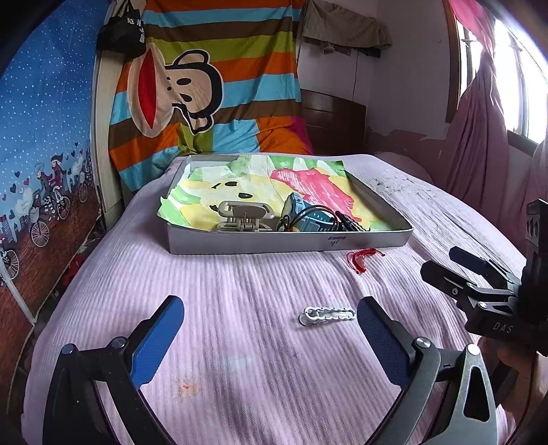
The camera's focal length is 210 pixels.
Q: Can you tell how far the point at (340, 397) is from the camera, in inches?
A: 4.2 inches, roughly.
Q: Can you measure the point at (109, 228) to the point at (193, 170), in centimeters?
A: ~111.9 centimeters
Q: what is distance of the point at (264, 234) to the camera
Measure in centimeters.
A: The point at (264, 234) sits about 20.4 centimeters away.
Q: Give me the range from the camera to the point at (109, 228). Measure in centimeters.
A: Somewhere near 105.8 centimeters.
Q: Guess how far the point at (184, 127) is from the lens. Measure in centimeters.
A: The depth is 103.5 centimeters.
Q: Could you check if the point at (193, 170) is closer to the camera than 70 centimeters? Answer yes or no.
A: yes
